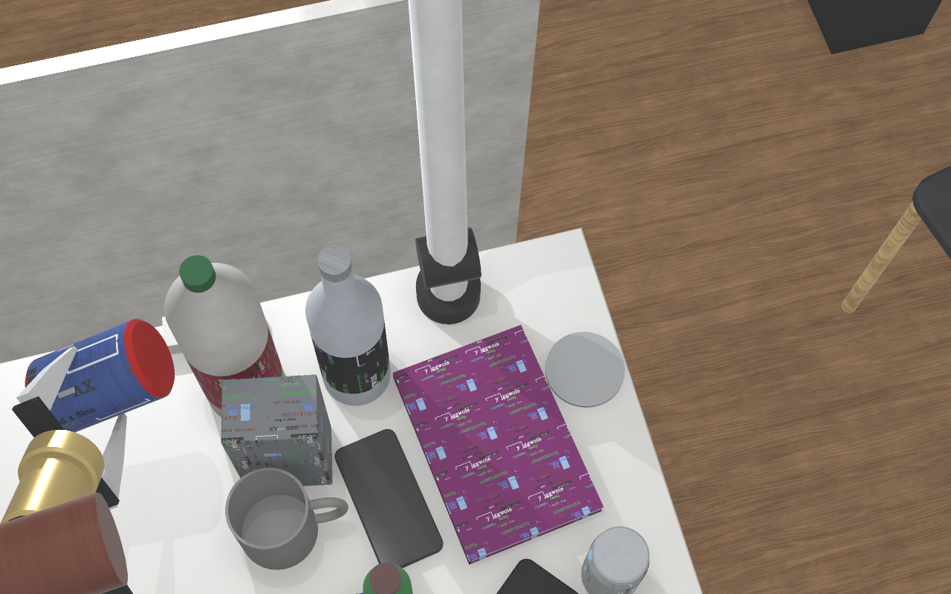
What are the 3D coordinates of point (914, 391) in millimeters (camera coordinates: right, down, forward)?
(825, 178, 2467)

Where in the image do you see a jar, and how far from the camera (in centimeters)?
[615, 562], 128.0 centimeters

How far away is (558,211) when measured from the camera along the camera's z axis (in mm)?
2606

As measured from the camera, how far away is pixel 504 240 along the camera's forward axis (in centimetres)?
210.1

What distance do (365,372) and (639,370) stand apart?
3.909 feet

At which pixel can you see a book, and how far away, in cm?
[496,444], 141.7 cm

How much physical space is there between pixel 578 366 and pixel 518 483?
15.6 cm

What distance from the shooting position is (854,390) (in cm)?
246.6

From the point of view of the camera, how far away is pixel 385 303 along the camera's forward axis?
4.921 feet

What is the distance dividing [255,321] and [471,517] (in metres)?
0.322

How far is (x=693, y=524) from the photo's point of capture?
2.360 m

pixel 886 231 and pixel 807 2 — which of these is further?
pixel 807 2

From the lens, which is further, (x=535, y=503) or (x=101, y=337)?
(x=535, y=503)

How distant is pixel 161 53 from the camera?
1427mm

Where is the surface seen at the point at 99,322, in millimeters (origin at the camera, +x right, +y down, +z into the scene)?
(-569, 39, 1985)

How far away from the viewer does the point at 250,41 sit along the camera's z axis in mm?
1451

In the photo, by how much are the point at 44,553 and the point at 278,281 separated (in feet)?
4.183

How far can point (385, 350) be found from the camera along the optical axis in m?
1.373

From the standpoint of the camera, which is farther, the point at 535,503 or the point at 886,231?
the point at 886,231
